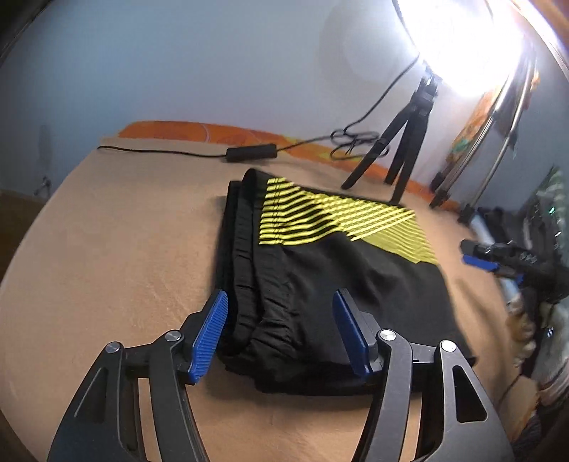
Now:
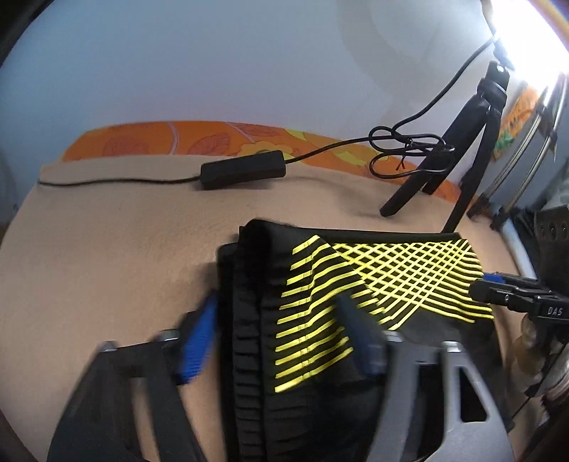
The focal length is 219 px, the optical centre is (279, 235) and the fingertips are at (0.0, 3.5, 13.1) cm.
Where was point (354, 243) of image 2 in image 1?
[315, 192]
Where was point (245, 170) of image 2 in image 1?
[252, 153]
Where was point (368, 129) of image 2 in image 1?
[331, 132]
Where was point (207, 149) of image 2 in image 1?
[230, 142]
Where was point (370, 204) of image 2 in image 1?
[334, 182]
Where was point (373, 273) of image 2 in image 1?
[329, 211]
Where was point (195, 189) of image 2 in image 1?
[222, 161]
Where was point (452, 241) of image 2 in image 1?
[395, 207]
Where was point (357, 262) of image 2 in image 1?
[315, 201]
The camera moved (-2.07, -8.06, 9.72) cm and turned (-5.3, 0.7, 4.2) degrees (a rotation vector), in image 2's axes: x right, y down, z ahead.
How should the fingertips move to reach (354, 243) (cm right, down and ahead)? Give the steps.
Match in image 1: (315, 192)
Lens distortion: small
Corrected for the turn = (315, 192) rotated by (5.3, -0.7, -4.2) degrees = (309, 168)
Shift in y = 168 − 243 = -75 px
Pixels from centre = 168 − 235 = -67 px
Depth = (focal length × move down − pixels from centre × move ahead) / shift = (219 × (-8.06) − (-67) × 9.72) / (-75) = (-1765.14 − (-651.24)) / (-75) = -1113.9 / (-75) = 14.9 cm
Right of the camera ≈ 5.3 cm
Down from the camera ≈ 0.6 cm
Offset = (right, down, depth) − fingertips = (5.3, 0.6, 14.9) − (0.0, 3.5, 13.1) = (5.3, -2.9, 1.8) cm
Is that point where the fingertips would close? no
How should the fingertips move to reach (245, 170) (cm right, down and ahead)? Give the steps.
Match in image 1: (252, 153)
Lens distortion: too large to triangulate
Depth by eye ≈ 16.9 cm
Right of the camera ≈ -2.7 cm
Down from the camera ≈ -5.3 cm
Offset = (right, down, depth) − fingertips = (-2.7, -5.3, 16.9) − (0.0, 3.5, 13.1) = (-2.7, -8.8, 3.8) cm
Is that point where the fingertips would close? no
